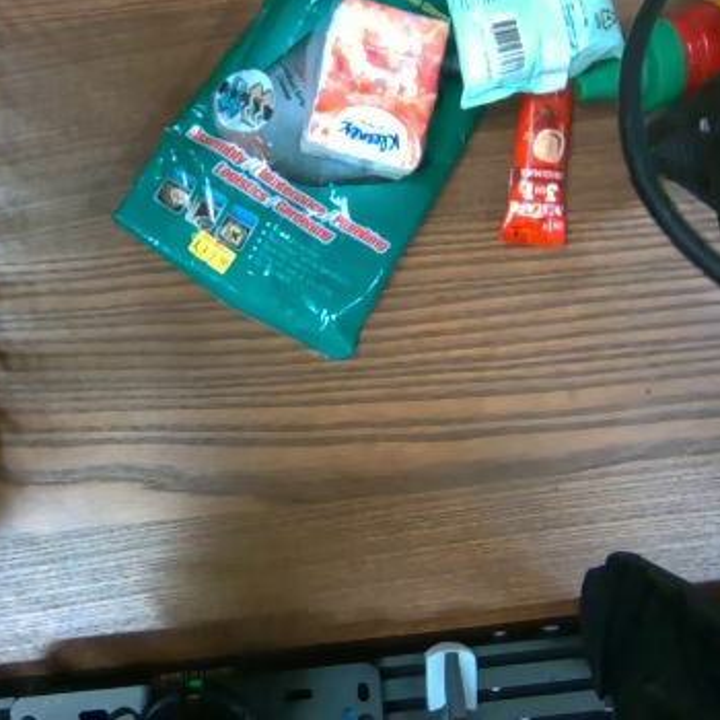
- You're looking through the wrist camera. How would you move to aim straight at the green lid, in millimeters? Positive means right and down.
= [180, -59]
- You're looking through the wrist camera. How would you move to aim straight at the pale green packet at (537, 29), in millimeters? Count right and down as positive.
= [122, -71]
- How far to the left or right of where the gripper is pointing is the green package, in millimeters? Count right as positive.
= 3
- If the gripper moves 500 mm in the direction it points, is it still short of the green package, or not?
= No
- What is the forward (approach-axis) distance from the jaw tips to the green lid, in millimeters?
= 263
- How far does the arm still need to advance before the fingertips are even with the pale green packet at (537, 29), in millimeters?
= 276
